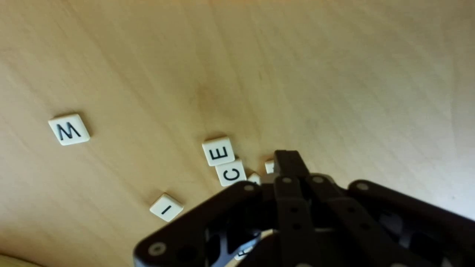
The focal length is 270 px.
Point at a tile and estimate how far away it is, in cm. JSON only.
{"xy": [66, 125], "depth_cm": 17.1}
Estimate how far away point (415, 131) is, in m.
0.183
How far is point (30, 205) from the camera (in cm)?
20.4
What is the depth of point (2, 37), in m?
0.151
